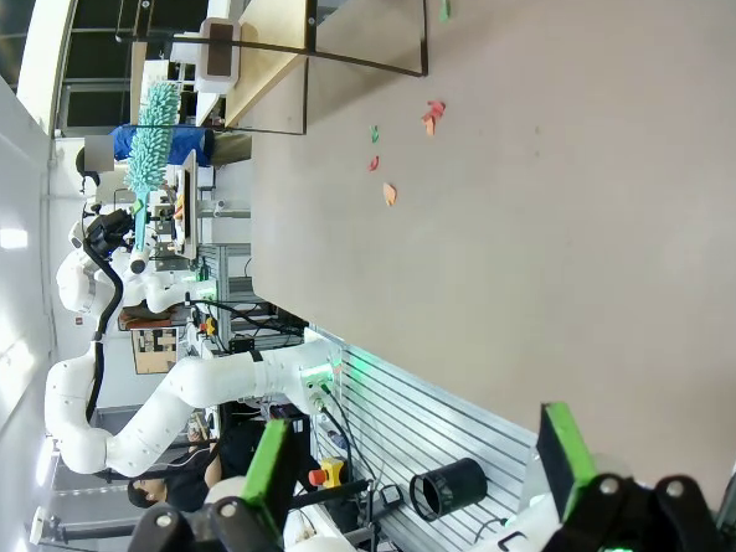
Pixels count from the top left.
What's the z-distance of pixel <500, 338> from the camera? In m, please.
It's roughly 0.448 m from the lens.
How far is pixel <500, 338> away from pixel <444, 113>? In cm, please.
They're about 26.2 cm apart.
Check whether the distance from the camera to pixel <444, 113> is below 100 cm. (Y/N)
Y
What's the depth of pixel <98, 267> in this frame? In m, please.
Estimated at 0.956 m.
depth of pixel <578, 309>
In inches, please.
It's 14.2 in away.
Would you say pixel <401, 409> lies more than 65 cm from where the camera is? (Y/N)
Y
